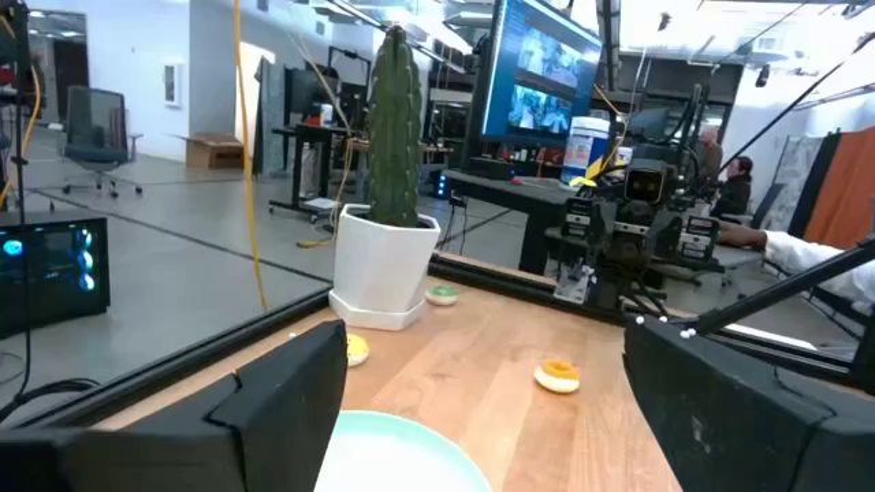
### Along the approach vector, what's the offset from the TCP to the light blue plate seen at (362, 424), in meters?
Roughly 0.198 meters ahead of the tips.

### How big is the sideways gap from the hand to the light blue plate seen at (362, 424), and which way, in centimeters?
It's 7.6 centimeters left.

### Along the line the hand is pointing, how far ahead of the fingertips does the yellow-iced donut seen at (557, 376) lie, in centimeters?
32.0 centimeters.

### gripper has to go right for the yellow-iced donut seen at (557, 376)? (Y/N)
Y.

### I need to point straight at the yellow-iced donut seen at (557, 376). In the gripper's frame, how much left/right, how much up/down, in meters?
Move 0.118 meters right and 0.245 meters down.

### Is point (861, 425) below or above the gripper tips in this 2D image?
Point (861, 425) appears below the gripper tips in the 2D image.

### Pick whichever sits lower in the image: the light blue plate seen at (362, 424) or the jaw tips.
The light blue plate seen at (362, 424) is lower in the image.

